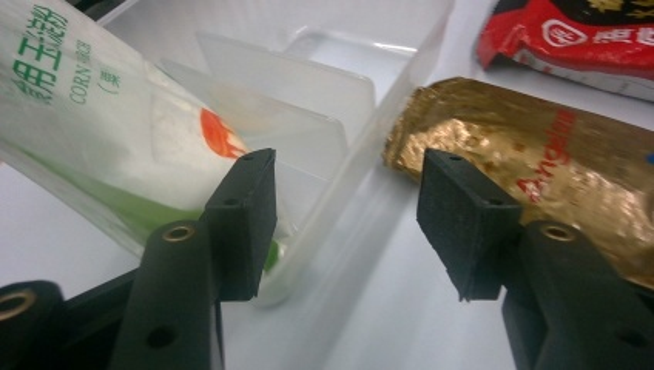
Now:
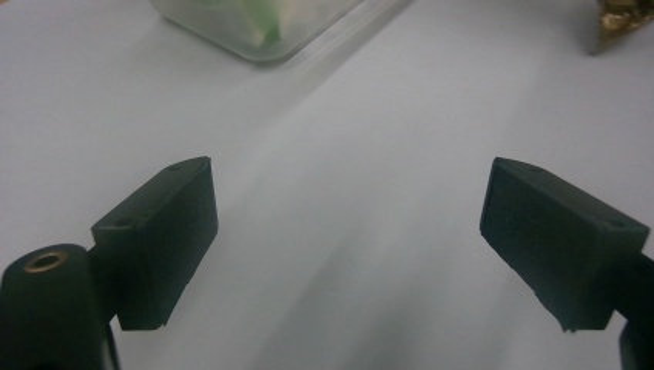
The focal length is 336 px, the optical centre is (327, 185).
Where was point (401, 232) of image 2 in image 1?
out of view
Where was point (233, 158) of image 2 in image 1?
out of view
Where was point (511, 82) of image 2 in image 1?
hidden
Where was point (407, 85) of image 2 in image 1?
[449, 316]
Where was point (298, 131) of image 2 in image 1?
out of view
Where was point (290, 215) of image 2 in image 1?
out of view
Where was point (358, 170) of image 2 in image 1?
out of view
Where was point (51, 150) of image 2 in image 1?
out of view
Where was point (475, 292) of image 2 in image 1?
out of view
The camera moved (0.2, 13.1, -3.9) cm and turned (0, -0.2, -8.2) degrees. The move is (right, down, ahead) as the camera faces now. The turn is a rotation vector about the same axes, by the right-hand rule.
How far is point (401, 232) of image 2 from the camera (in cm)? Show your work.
Match in image 1: out of view, so can't triangulate
Estimated depth ≈ 14.7 cm
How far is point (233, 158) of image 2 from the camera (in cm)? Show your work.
Match in image 1: out of view, so can't triangulate
Estimated depth ≈ 17.6 cm
